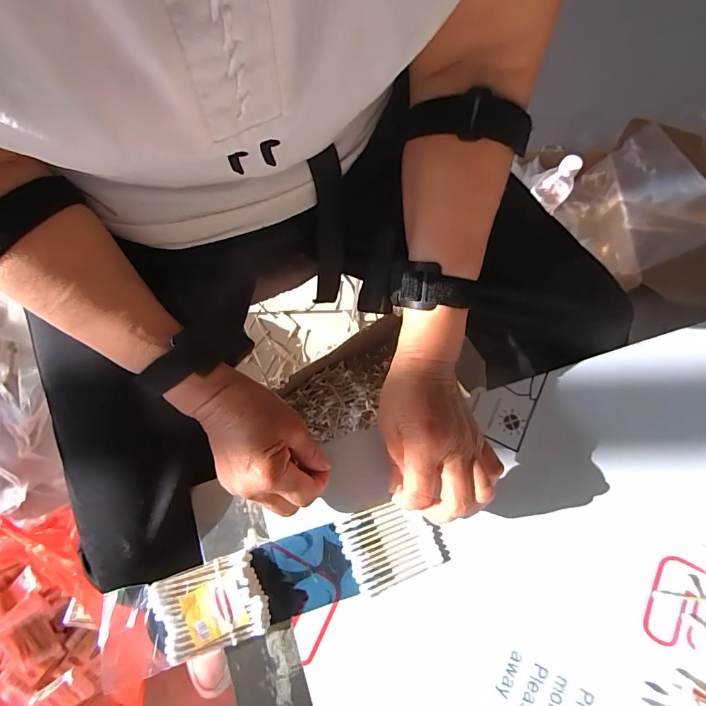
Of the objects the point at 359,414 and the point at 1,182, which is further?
the point at 359,414

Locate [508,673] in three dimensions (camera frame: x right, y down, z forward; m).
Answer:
(0.121, 0.251, 0.316)

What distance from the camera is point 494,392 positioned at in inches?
15.45

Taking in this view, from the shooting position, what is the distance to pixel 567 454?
0.39 metres

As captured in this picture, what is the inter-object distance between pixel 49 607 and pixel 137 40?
2.616 feet

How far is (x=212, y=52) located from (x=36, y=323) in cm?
29.1

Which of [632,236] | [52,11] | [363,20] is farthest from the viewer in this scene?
[632,236]

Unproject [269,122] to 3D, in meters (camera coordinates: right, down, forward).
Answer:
(-0.038, -0.103, 0.190)

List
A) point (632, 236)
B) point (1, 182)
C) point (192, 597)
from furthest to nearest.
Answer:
1. point (632, 236)
2. point (192, 597)
3. point (1, 182)

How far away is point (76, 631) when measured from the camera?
1.974ft

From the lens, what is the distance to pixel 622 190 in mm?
931

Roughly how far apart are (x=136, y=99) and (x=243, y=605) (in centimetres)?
32.8

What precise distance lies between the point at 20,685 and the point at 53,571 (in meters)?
0.24

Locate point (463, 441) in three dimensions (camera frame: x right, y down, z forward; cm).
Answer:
(8.0, 6.6, 30.6)

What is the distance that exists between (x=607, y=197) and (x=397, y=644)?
98.6 cm

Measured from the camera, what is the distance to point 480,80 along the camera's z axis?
265mm

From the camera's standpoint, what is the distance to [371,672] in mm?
313

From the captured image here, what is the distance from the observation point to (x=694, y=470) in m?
0.40

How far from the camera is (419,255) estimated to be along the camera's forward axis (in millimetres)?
317

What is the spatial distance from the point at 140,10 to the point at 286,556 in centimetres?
34.5

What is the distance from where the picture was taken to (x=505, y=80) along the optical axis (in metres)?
0.26

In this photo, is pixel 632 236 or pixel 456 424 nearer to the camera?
pixel 456 424

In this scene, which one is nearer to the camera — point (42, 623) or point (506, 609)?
point (506, 609)
